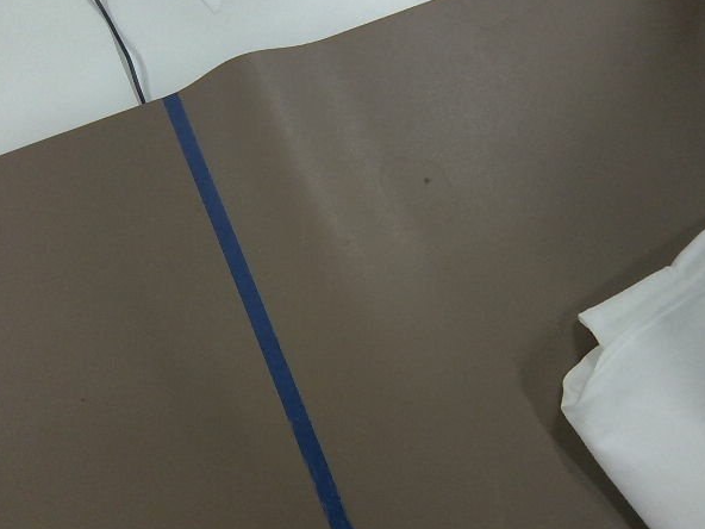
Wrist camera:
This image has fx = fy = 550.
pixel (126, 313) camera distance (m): 0.30
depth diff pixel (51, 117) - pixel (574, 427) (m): 0.18
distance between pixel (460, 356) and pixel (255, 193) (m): 0.15
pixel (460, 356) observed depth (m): 0.30
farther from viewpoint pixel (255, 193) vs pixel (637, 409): pixel (255, 193)
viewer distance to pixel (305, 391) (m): 0.29
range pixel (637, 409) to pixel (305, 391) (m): 0.17
